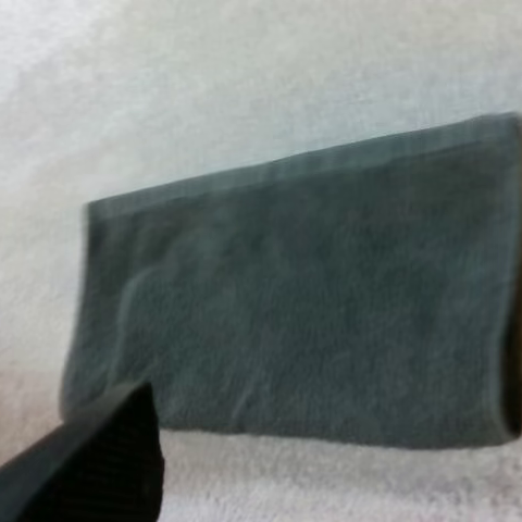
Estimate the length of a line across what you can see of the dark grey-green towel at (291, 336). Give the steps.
Actual size ≈ 15.2 cm
Edge pixels: (290, 435), (295, 156)
Size in the image = √((295 − 290)² + (435 − 156)²) = 279 px
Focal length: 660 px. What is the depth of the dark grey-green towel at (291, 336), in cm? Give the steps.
Distance = focal length × actual size ÷ size in the image = 660 × 15.2 ÷ 279 = 36.0 cm
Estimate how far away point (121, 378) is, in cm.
42.5
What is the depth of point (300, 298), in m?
0.34
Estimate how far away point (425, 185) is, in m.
0.32
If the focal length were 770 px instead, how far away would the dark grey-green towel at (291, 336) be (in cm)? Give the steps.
Distance = focal length × actual size ÷ size in the image = 770 × 15.2 ÷ 279 = 41.9 cm
